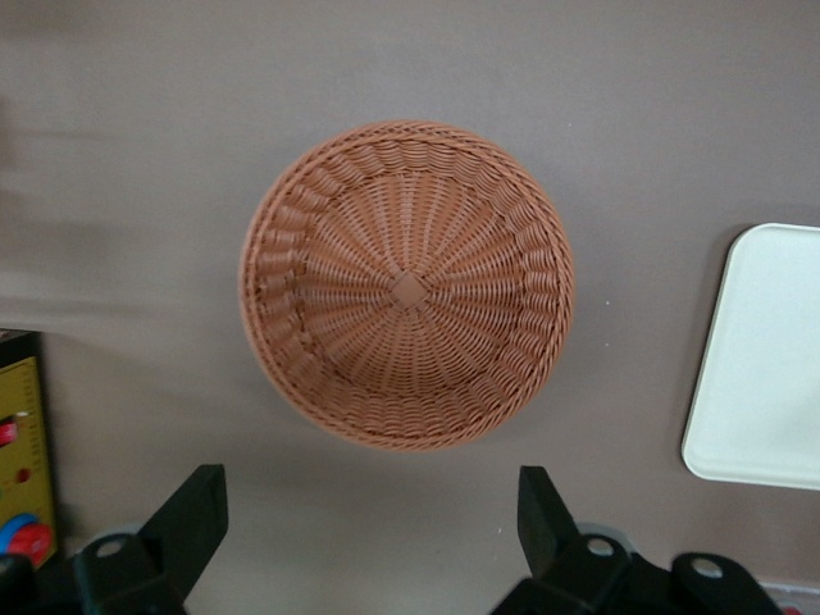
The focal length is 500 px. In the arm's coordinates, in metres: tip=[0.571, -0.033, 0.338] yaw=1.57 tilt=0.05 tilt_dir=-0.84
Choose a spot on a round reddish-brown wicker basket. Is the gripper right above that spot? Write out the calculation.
Round reddish-brown wicker basket: at (405, 287)
Where the gripper would land: (411, 301)
Offset right in the image: about -0.005 m
Offset up in the image: about 0.013 m
Image right, in the arm's axes = (cos(yaw), sin(yaw)) = (cos(1.57), sin(1.57)) = (0.001, 1.000)
Image up, in the arm's axes = (-sin(yaw), cos(yaw)) = (-1.000, 0.001)
Move = offset right * image right + offset up * image up = -0.005 * (0.001, 1.000) + 0.013 * (-1.000, 0.001) = (-0.013, -0.005) m
New position = tip + move = (0.571, -0.033) + (-0.013, -0.005) = (0.558, -0.038) m
Distance to move = sqrt((-0.013)^2 + (-0.005)^2) = 0.014 m
Lined up (within 0.02 m)? 0.014 < 0.02, so yes
